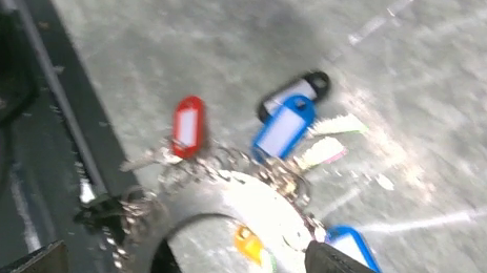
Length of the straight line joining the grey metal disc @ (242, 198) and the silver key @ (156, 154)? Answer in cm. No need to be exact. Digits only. 8
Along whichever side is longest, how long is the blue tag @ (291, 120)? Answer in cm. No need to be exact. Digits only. 5
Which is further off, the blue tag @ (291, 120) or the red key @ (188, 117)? red key
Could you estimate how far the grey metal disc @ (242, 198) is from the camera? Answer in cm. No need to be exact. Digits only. 26
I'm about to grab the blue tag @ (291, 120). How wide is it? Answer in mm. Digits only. 23
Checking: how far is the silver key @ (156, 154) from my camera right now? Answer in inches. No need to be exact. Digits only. 12
